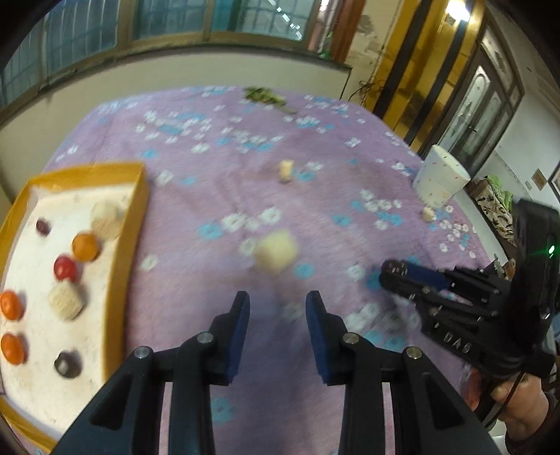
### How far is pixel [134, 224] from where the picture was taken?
0.180 m

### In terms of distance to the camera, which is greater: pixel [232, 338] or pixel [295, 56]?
pixel [295, 56]

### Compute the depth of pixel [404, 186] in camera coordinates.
0.362 m

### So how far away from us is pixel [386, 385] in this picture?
0.151 m

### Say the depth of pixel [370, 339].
0.182 m

